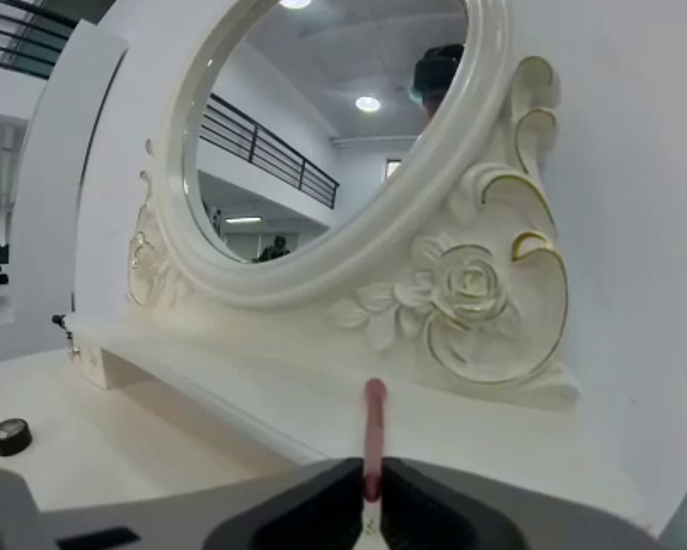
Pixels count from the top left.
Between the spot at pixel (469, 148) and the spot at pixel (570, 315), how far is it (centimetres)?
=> I'd say 16.3 cm.
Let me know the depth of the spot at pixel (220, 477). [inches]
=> The camera is 6.9 in from the spot at pixel (220, 477).
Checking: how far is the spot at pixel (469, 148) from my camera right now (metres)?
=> 0.201 m.
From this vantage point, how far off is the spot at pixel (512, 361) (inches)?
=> 6.7 in or so.
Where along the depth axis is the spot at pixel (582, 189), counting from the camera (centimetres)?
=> It's roughly 16.6 cm from the lens.
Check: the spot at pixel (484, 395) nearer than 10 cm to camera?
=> No.
